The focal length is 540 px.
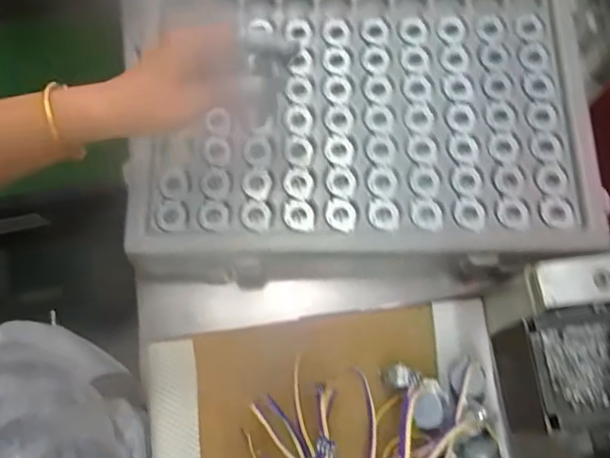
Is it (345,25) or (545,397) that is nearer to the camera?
(545,397)

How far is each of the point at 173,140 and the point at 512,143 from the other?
0.298 m

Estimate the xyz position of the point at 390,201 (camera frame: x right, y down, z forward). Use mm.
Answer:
(73, -23, 465)

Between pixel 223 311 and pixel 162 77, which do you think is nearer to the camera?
pixel 162 77

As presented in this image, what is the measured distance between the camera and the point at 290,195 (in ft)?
1.529

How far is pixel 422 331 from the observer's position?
41.9cm

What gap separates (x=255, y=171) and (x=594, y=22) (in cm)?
37.8

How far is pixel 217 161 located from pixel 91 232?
367 millimetres

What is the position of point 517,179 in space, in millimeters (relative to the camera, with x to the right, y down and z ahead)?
(182, -42, 470)

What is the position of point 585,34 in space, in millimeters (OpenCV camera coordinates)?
(281, -195, 553)

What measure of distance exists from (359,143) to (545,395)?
28.4cm

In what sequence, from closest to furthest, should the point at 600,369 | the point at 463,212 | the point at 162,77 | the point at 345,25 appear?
the point at 600,369
the point at 162,77
the point at 463,212
the point at 345,25

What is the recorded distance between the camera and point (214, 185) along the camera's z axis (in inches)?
18.43

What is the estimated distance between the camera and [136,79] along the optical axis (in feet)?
1.206

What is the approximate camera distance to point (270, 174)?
471 millimetres

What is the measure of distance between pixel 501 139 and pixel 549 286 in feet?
0.643

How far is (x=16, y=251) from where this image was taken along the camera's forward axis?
2.409ft

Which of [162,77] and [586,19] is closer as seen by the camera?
[162,77]

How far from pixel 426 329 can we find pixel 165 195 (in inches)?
9.49

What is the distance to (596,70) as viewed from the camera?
1.775 feet

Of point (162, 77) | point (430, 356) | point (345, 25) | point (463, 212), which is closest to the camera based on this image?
point (162, 77)

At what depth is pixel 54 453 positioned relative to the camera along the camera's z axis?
238 millimetres

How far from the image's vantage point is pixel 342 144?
1.578ft
